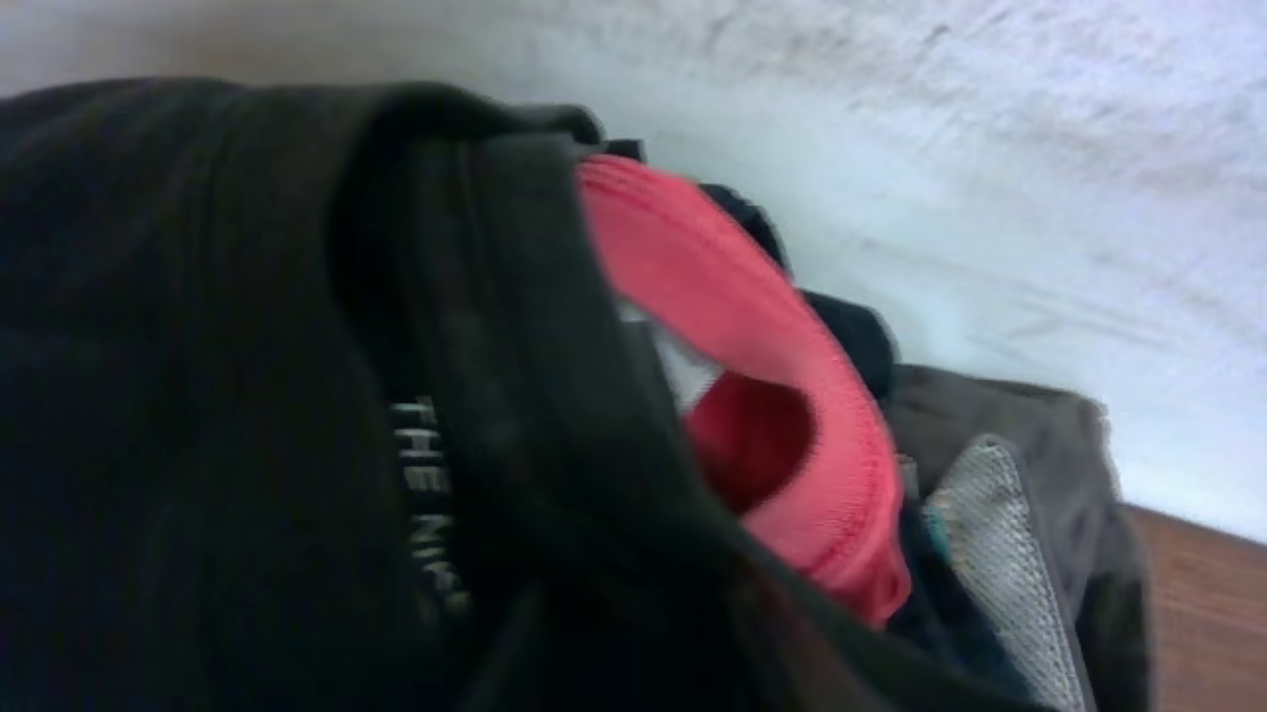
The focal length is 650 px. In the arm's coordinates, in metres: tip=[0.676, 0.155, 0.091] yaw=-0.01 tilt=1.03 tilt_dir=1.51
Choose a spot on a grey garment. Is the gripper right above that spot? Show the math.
Grey garment: at (947, 406)
Where the gripper would land: (629, 585)
Offset right in the picture ~ 0.090 m
Offset up in the picture ~ 0.061 m
Picture right, in the arm's axes = (cos(yaw), sin(yaw)) = (cos(-0.01), sin(-0.01)) = (1.000, -0.010)
Picture up, in the arm's axes = (-sin(yaw), cos(yaw)) = (0.010, 1.000)
Move = offset right * picture right + offset up * picture up = 0.090 * (1.000, -0.010) + 0.061 * (0.010, 1.000) = (0.091, 0.060) m
Target = tip + move = (0.676, 0.155) + (0.091, 0.060) = (0.767, 0.215) m
Distance to move = sqrt(0.091**2 + 0.060**2) = 0.109 m
Lined up (within 0.02 m)? 0.109 >= 0.02, so no
